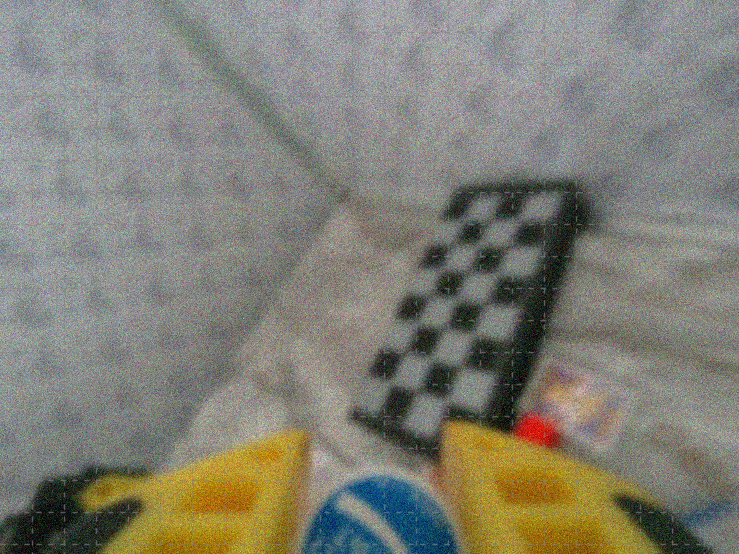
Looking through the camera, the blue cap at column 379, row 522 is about 7.2 centimetres away.
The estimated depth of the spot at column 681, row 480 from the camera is 36.1 centimetres.
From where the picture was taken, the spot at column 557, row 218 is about 52.1 centimetres away.
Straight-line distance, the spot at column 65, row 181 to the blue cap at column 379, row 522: 73.8 centimetres.
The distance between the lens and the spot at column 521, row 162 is 56.1 centimetres.
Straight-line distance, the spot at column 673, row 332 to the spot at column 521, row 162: 26.0 centimetres.
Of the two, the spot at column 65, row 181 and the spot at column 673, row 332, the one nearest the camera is the spot at column 673, row 332.
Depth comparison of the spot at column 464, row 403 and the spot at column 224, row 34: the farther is the spot at column 224, row 34.
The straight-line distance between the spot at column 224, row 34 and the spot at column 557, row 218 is 55.3 centimetres.
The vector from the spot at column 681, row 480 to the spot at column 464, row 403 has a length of 18.8 centimetres.
